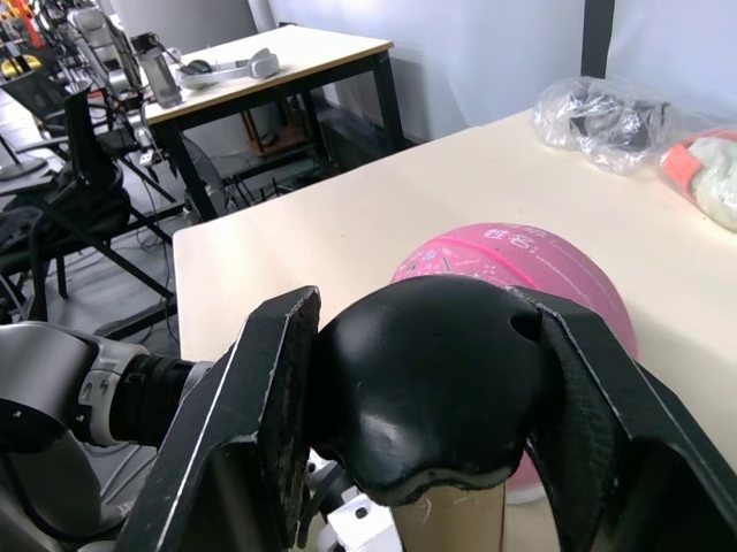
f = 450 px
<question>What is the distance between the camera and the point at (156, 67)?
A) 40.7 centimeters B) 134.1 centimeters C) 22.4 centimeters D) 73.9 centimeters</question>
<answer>B)</answer>
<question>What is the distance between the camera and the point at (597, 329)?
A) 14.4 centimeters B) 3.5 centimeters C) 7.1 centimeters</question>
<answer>C)</answer>
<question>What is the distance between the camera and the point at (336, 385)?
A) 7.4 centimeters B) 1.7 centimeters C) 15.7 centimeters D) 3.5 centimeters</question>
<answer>A)</answer>
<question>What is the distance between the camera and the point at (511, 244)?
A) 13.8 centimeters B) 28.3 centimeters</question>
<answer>B)</answer>
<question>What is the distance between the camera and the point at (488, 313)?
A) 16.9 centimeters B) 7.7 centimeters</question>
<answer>B)</answer>
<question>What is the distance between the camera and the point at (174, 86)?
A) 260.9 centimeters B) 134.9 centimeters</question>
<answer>B)</answer>
